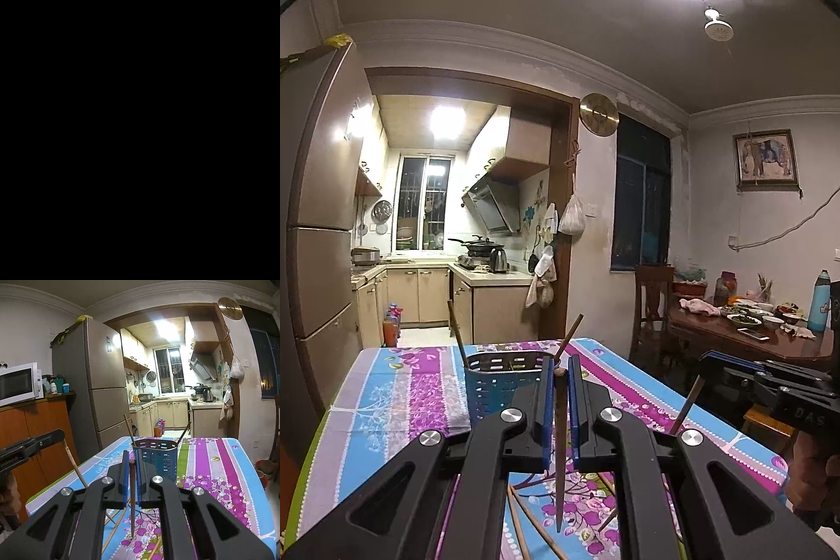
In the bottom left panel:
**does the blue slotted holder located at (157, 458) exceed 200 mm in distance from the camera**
Yes.

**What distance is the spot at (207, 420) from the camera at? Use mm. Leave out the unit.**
1623

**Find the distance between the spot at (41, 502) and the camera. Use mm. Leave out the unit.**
300

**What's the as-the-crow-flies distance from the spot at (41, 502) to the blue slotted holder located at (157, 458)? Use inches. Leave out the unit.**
17.5

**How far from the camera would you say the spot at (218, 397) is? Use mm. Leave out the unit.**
2052

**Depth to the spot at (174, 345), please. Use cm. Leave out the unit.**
319.7

